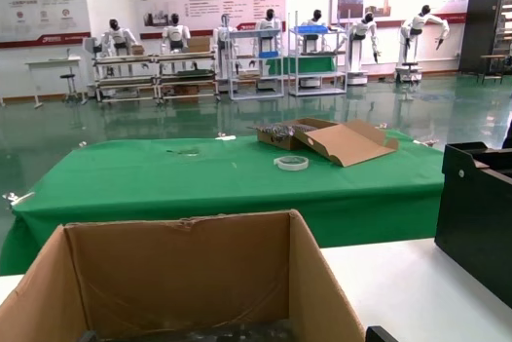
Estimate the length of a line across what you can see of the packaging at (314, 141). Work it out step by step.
Real span ≈ 43.8 cm
Opposite edges: (258, 139), (397, 145)
Span in pixels = √((397 − 258)² + (145 − 139)²) = 139 px
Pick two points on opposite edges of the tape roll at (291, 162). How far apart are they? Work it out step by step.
Real span ≈ 9.5 cm
Opposite edges: (274, 163), (308, 163)
Span in pixels = 308 − 274 = 34 px
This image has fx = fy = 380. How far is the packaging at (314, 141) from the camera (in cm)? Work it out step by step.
Distance = focal length × real span / span in pixels = 380 × 43.8 / 139 = 119.7 cm
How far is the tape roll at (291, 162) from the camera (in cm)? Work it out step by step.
Distance = focal length × real span / span in pixels = 380 × 9.5 / 34 = 106.2 cm
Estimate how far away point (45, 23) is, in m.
6.676
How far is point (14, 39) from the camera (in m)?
6.700
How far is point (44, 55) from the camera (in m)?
6.825
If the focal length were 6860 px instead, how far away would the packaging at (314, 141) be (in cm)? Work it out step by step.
Distance = focal length × real span / span in pixels = 6860 × 43.8 / 139 = 2161.6 cm
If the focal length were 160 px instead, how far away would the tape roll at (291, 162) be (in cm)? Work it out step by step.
Distance = focal length × real span / span in pixels = 160 × 9.5 / 34 = 44.7 cm
